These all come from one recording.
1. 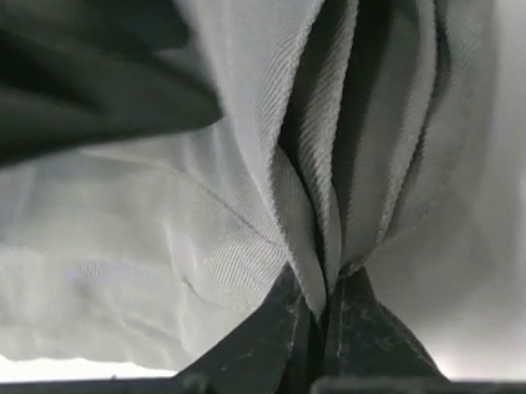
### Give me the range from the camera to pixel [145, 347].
24.9 centimeters, roughly.

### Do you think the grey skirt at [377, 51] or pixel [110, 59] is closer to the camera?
The grey skirt at [377, 51] is closer to the camera.

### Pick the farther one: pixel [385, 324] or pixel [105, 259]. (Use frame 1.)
Pixel [105, 259].

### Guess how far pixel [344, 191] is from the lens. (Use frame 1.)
About 12.3 centimeters from the camera.

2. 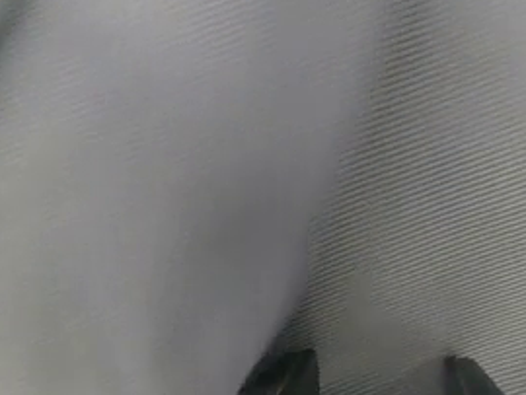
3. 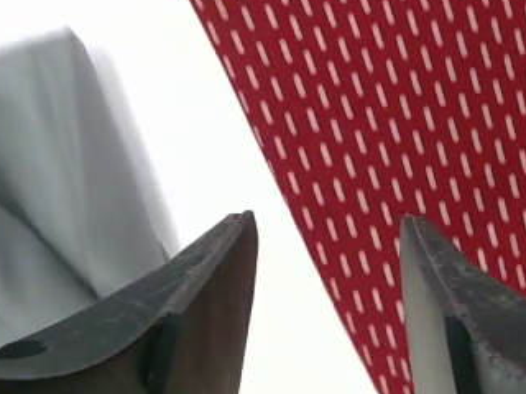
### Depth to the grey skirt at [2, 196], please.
Estimated at 31.0 centimeters.

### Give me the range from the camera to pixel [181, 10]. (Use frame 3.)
31.3 centimeters from the camera.

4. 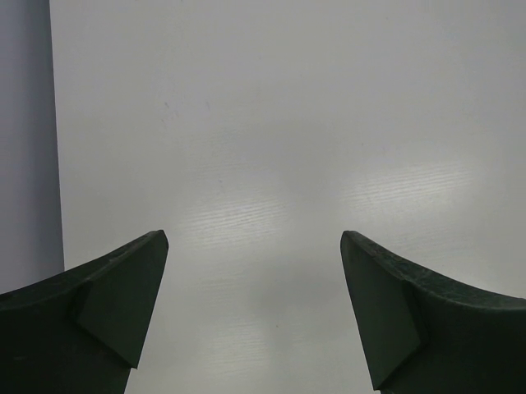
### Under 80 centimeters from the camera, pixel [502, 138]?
Yes.

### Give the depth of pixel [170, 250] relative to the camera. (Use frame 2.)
Its depth is about 14.8 centimeters.

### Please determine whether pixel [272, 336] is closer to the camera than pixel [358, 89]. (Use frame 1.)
Yes.

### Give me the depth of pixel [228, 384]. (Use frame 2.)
Somewhere near 15.3 centimeters.

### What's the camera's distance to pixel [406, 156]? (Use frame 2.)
Estimated at 13.6 centimeters.

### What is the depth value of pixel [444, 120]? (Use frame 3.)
It's 27.6 centimeters away.

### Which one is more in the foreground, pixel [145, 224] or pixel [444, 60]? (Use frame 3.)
Pixel [444, 60] is nearer the lens.

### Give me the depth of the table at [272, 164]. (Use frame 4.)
It's about 41.6 centimeters away.

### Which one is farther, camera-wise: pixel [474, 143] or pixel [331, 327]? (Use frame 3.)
Pixel [331, 327] lies farther out.

